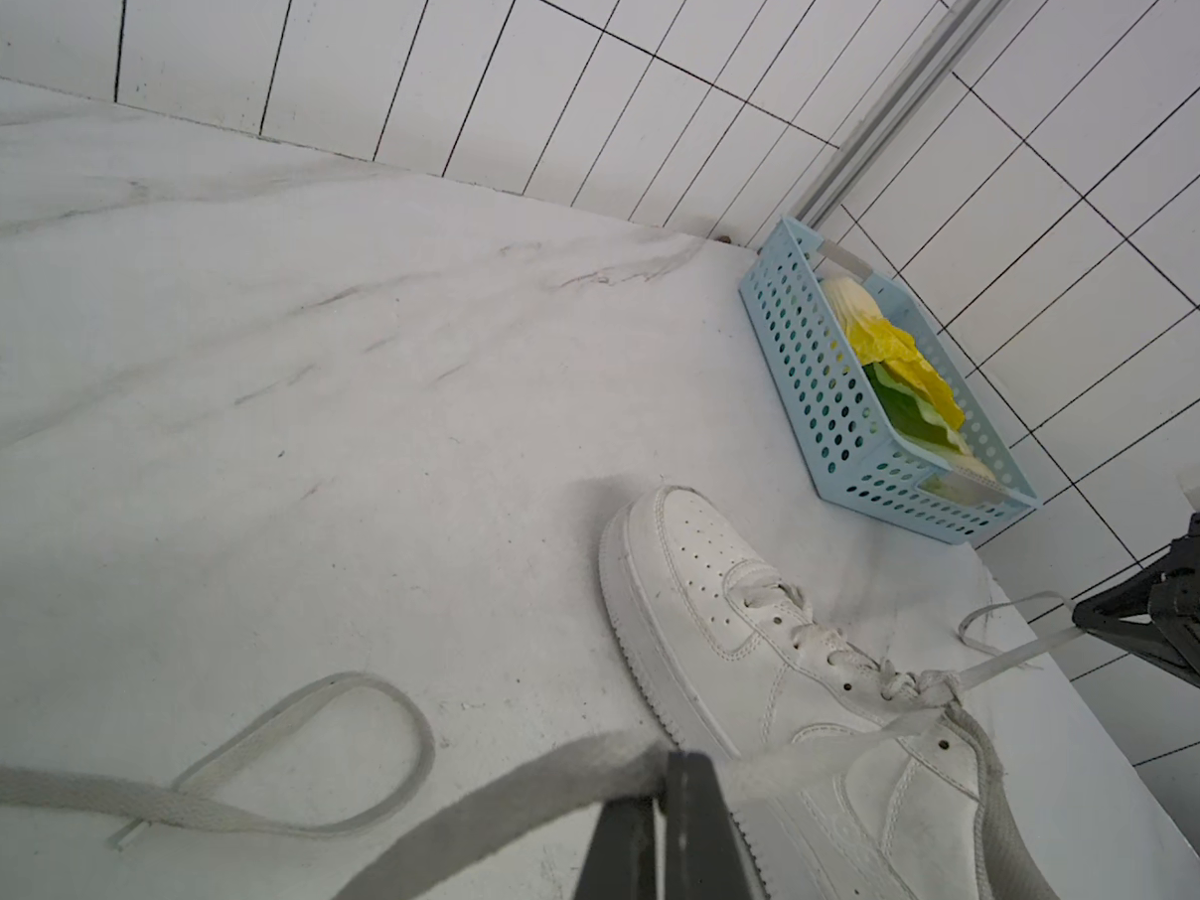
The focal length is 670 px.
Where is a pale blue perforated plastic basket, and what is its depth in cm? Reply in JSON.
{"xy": [871, 470], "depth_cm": 49.9}
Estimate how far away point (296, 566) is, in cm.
26.7
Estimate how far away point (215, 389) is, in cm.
29.2
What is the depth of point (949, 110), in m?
0.69
